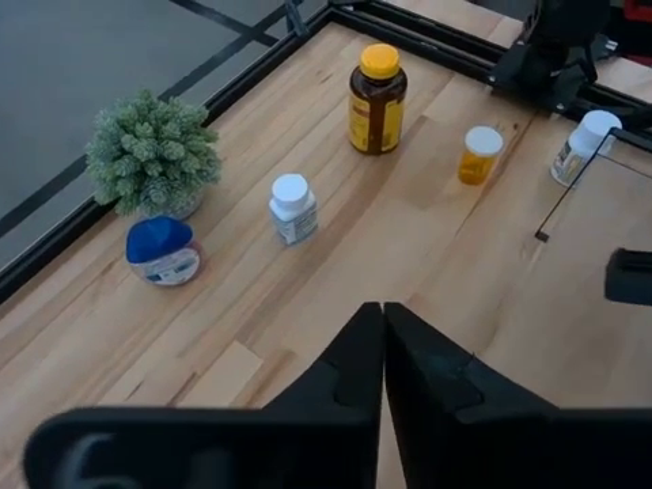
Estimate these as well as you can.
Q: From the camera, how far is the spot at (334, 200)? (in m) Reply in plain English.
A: The spot at (334, 200) is at a depth of 0.581 m.
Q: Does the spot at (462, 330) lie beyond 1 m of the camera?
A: Nope
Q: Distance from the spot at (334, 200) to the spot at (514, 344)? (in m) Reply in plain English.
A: The distance separating the spot at (514, 344) and the spot at (334, 200) is roughly 0.317 m.
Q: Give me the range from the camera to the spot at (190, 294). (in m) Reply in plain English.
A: The estimated depth of the spot at (190, 294) from the camera is 0.521 m.
